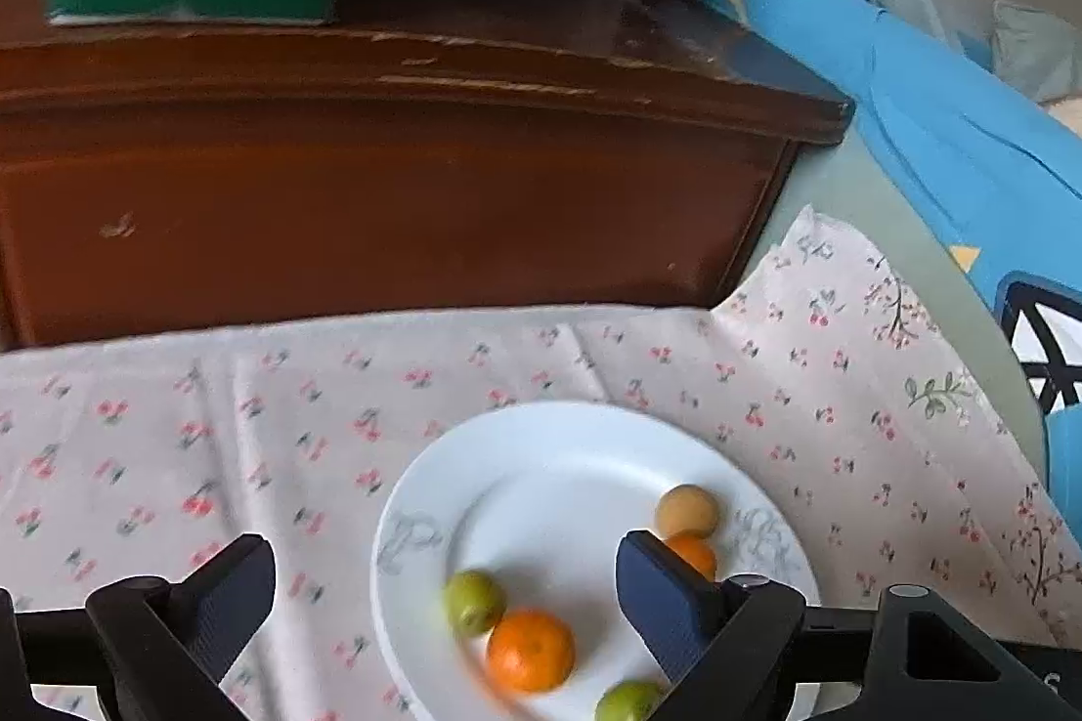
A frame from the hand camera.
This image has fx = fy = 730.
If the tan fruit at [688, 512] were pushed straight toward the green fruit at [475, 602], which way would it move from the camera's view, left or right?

left

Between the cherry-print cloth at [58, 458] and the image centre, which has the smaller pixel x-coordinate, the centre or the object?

the object

